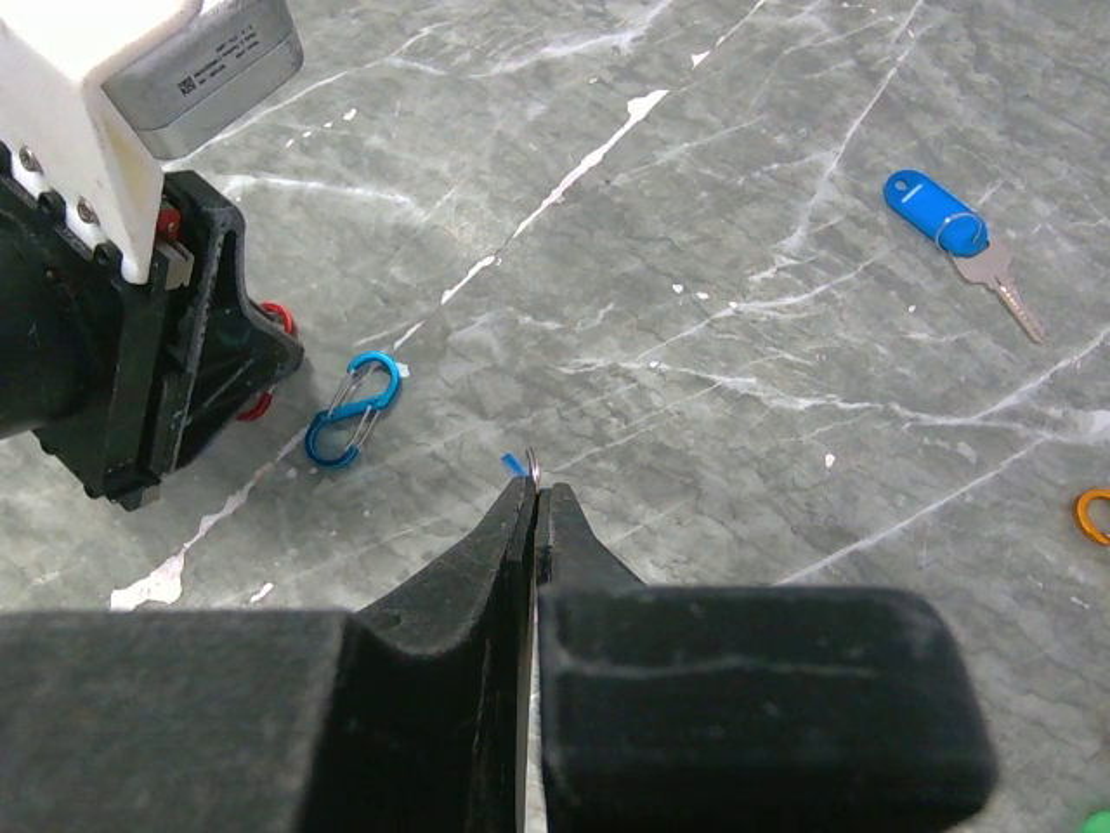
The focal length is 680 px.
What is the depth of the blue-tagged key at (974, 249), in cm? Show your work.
Actual span ≈ 1.8 cm
Edges: (958, 267), (989, 234)
Span in pixels = √((989 - 958)² + (267 - 234)²) = 45 px
Distance = focal length × actual span / span in pixels = 680 × 1.8 / 45 = 27.2 cm
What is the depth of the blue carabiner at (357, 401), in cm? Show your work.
Actual span ≈ 5.2 cm
Edges: (317, 464), (388, 356)
Span in pixels = √((388 - 317)² + (464 - 356)²) = 129 px
Distance = focal length × actual span / span in pixels = 680 × 5.2 / 129 = 27.4 cm
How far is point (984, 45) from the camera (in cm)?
31.3
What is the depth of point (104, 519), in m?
0.274
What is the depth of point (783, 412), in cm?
27.5
